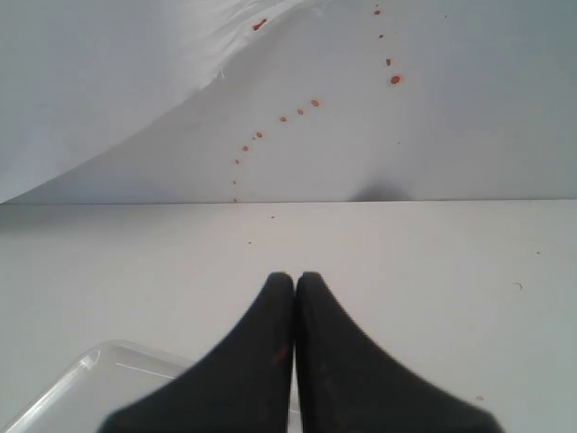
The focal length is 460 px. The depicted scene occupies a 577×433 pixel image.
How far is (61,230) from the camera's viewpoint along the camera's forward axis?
25.55 inches

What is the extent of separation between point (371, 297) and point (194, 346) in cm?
15.0

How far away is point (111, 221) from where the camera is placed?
63.9 centimetres

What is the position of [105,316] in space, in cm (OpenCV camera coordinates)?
(-17.5, 9.5, 44.7)

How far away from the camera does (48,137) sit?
0.54 metres

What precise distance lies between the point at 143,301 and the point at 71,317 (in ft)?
0.24

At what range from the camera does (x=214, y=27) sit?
0.39 metres

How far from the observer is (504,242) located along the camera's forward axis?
406 mm

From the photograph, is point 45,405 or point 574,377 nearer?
point 574,377

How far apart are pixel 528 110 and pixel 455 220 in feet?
0.39

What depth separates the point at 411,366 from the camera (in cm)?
31.6

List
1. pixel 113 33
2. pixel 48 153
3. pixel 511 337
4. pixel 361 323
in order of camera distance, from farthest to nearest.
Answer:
pixel 48 153 → pixel 113 33 → pixel 361 323 → pixel 511 337

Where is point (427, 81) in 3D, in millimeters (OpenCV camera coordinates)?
(127, -123, 418)

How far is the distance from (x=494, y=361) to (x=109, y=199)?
0.56 m

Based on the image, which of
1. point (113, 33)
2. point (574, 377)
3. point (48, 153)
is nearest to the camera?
point (574, 377)

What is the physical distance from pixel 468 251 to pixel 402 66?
175mm

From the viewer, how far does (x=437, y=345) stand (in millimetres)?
325

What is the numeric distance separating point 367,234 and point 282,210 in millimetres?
125

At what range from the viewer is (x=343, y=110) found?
0.46 metres

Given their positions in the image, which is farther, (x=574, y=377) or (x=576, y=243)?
(x=576, y=243)

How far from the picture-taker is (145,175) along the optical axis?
2.047ft

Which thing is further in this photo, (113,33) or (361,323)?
(113,33)

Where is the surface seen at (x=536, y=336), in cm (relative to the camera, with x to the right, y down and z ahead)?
(16.5, 7.9, 31.3)
